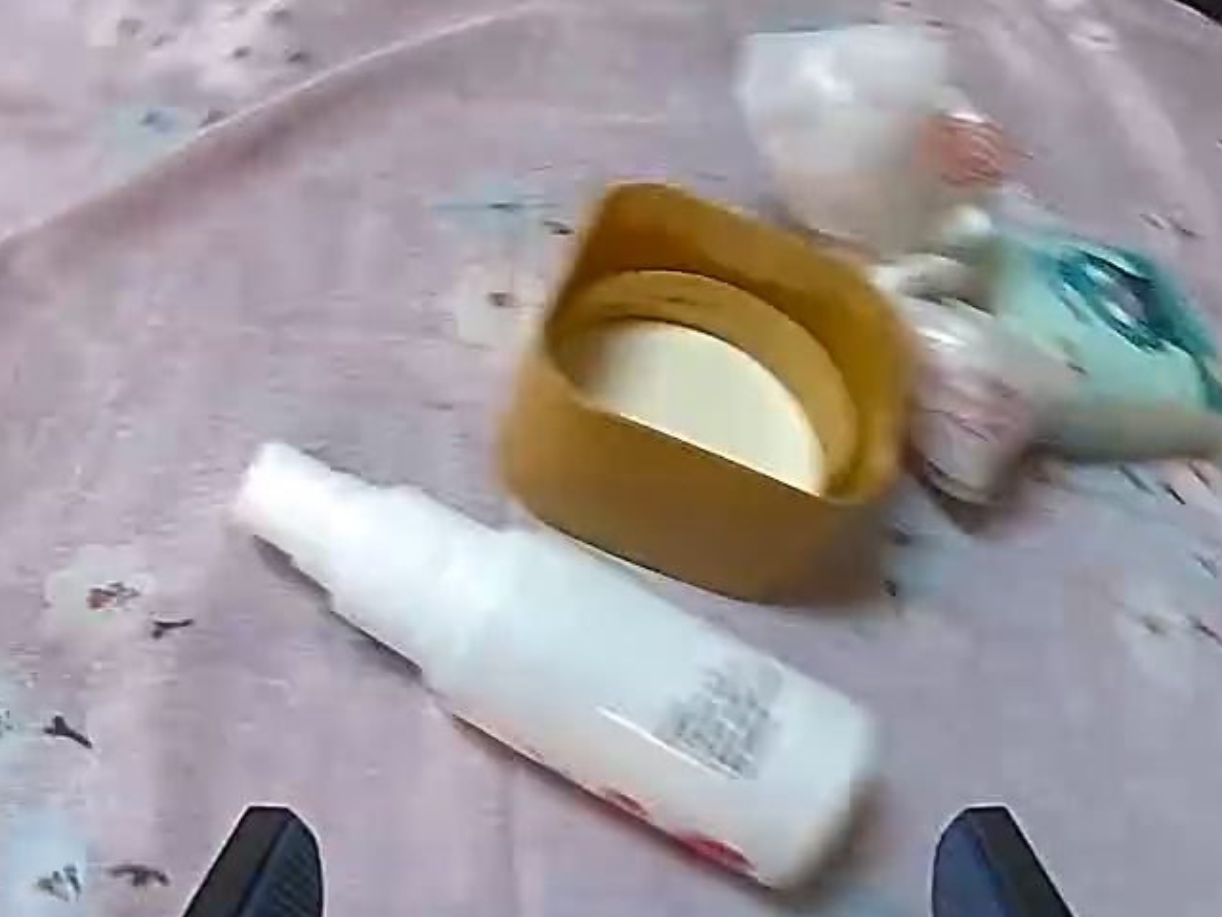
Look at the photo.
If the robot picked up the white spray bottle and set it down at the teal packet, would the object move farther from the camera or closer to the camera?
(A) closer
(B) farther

B

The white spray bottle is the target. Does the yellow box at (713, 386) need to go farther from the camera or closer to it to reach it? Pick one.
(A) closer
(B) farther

A

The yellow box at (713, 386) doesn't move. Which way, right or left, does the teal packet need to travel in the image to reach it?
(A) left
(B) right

A

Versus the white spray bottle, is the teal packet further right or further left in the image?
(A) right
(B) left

A

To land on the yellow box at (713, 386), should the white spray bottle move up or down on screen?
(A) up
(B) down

A

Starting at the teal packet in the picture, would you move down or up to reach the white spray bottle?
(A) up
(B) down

B

